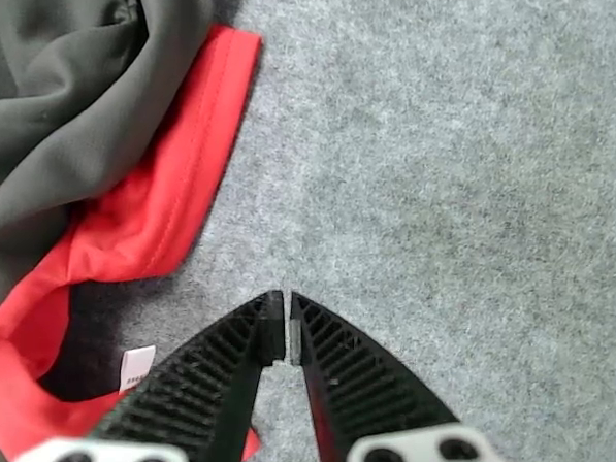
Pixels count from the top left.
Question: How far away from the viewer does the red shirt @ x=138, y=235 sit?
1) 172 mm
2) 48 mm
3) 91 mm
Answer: 1) 172 mm

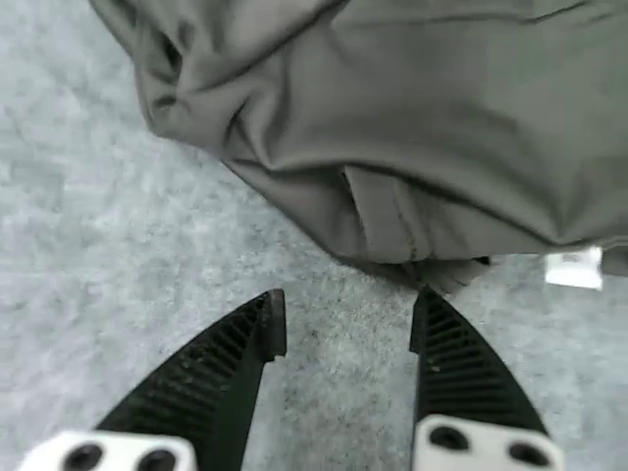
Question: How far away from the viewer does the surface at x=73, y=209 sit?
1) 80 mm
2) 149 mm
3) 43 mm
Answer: 2) 149 mm

